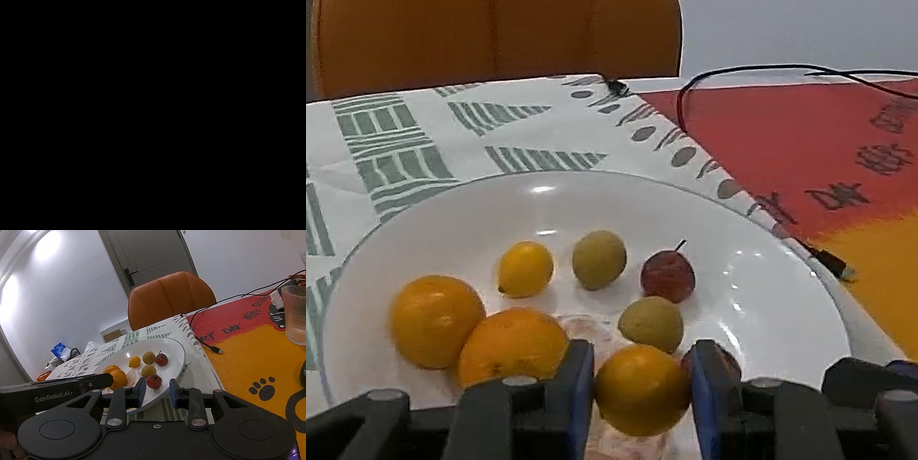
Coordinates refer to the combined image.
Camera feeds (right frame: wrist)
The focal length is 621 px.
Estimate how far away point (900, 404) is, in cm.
9.2
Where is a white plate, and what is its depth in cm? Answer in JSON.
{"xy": [758, 268], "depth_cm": 28.3}
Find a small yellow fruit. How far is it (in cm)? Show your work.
Location: (525, 268)
Endpoints: (496, 270), (554, 270)
Size in pixels = 554 - 496 = 58 px
Physical size: about 2.6 cm
Distance from the camera = focal length * physical size / size in pixels = 621 * 2.6 / 58 = 27.8 cm
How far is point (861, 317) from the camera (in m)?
0.281
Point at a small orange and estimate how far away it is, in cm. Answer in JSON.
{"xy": [642, 388], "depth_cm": 12.6}
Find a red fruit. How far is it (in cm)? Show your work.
Location: (668, 277)
Endpoints: (641, 269), (695, 281)
Size in pixels = sqrt((695 - 641)^2 + (281 - 269)^2) = 55 px
Physical size: about 2.5 cm
Distance from the camera = focal length * physical size / size in pixels = 621 * 2.5 / 55 = 28.2 cm
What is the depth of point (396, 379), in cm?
21.1
